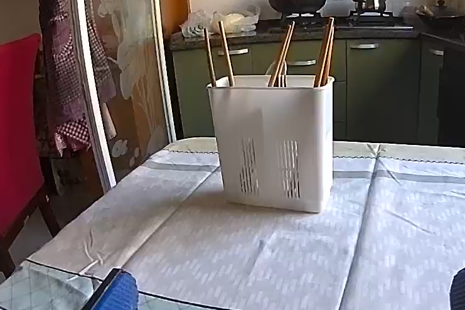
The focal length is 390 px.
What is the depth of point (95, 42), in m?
1.04
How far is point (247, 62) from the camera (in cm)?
187.4
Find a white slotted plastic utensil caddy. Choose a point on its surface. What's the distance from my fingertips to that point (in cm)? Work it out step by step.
Where the fingertips would meet: pixel (292, 275), depth: about 12.9 cm
White slotted plastic utensil caddy: pixel (273, 135), depth: about 44.6 cm
Forward = object depth - fingertip depth = 44.6 - 12.9 = 31.7 cm
Right of the fingertips: about -1.9 cm
Down from the fingertips: about -7.5 cm
Straight-line distance = sqrt(forward^2 + right^2 + down^2) = sqrt(31.7^2 + (-1.9)^2 + (-7.5)^2) = 32.6 cm
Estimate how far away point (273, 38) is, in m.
1.83
